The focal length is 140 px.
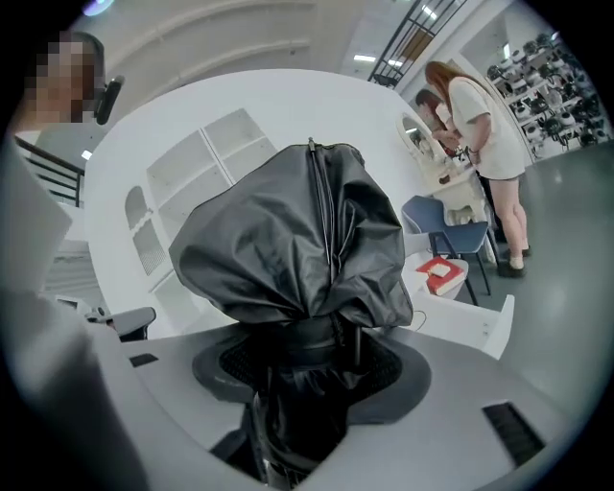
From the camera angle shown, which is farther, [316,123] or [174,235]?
[316,123]

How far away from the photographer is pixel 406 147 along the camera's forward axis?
1098 millimetres

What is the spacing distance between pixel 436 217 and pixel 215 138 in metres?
1.712

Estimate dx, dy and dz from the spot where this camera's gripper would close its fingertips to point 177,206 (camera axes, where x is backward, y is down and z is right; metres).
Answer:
(-0.526, -0.278, -0.726)

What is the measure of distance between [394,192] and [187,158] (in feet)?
5.013

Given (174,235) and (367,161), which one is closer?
(174,235)

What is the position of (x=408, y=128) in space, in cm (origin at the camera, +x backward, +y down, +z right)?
(-109.3, -126.3, 106.5)

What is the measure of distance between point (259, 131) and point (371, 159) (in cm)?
85.5

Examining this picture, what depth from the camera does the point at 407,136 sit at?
1.052 metres

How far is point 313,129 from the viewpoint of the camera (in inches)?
36.27

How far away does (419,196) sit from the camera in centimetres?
105.8

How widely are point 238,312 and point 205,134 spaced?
978mm

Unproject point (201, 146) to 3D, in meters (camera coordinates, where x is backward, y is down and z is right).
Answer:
(-0.686, -0.638, -0.671)

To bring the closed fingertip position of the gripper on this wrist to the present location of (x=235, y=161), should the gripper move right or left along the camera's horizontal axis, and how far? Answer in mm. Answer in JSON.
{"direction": "left", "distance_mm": 380}

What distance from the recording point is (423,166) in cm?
109.0

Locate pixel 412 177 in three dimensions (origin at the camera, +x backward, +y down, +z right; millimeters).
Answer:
(-1085, -631, 953)

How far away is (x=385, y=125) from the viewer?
1063 mm

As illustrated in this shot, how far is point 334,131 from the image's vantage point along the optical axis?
37.52 inches

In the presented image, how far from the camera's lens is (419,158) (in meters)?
1.078

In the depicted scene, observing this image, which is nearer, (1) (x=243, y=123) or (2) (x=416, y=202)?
(1) (x=243, y=123)

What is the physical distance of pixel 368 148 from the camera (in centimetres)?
100.5

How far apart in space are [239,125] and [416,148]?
155.5cm

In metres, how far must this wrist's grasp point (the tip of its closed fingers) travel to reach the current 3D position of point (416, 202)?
1.384

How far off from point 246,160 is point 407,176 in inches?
50.99
